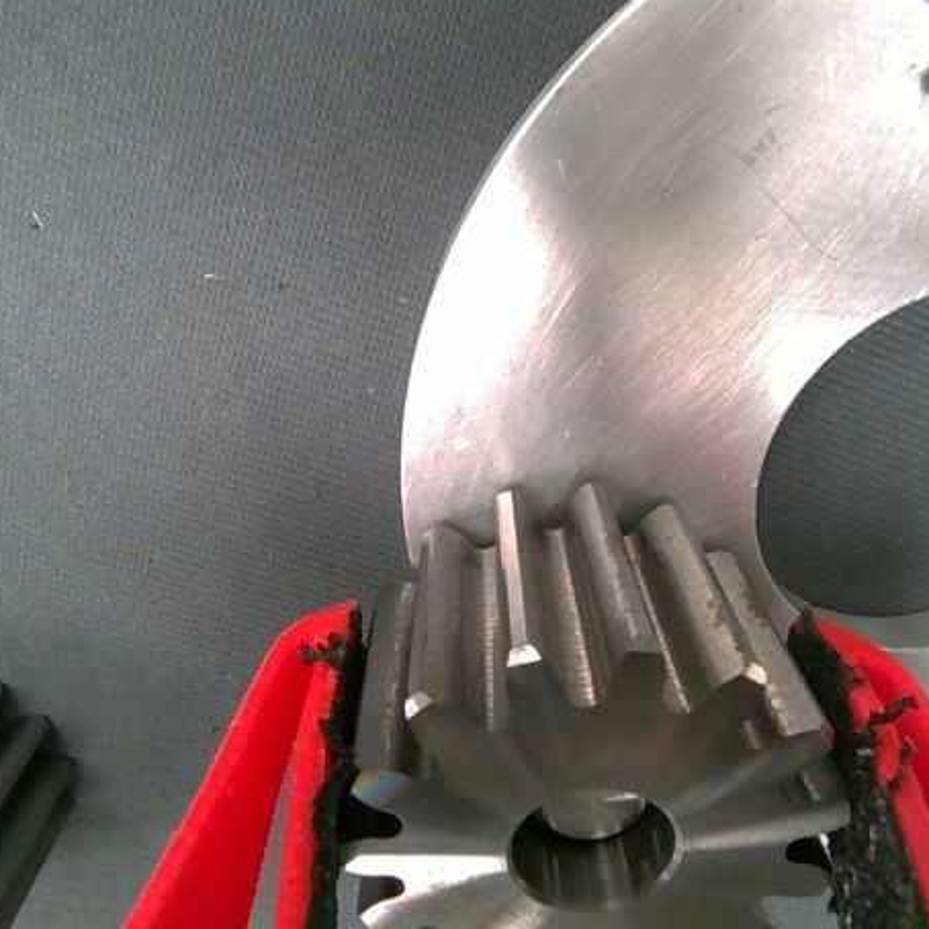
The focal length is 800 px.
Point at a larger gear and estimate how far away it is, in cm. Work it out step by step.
Position in the image: (596, 735)
Edges: (361, 706), (815, 706)
Size in pixels = 815 - 361 = 454 px
Physical size ~ 4.3 cm
Depth = focal length * physical size / size in pixels = 800 * 4.3 / 454 = 7.6 cm
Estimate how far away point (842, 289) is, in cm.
8.9
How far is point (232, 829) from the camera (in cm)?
6.5
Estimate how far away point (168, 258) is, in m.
0.092
